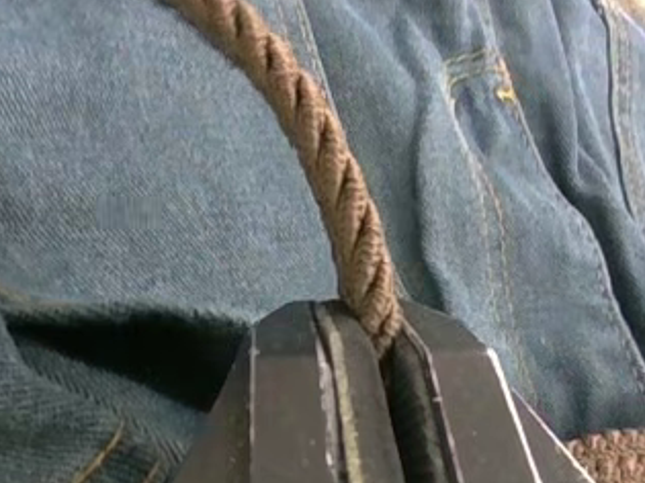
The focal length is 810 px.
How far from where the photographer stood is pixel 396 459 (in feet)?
0.217

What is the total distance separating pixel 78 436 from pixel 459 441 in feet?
0.222

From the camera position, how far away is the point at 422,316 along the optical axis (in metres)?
0.083

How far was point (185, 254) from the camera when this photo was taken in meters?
0.170

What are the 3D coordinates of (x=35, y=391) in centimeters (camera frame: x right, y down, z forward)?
(-4.2, 2.2, 11.4)

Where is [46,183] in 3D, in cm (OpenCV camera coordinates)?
(-5.3, -1.1, 15.4)

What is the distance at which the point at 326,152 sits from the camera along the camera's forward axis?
81 millimetres

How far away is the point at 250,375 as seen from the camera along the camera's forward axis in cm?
7.0

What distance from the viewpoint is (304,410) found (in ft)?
0.219

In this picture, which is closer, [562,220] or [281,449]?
[281,449]

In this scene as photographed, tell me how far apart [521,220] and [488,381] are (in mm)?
174

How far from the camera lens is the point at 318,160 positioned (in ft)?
0.267

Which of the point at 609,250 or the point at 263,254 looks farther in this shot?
the point at 609,250

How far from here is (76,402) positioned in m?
0.115

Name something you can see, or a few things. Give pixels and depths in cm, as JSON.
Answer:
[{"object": "braided belt", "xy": [326, 185], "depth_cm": 8.2}]

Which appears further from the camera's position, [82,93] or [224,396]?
[82,93]

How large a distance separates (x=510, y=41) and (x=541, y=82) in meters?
0.020

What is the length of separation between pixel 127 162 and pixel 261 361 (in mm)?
110
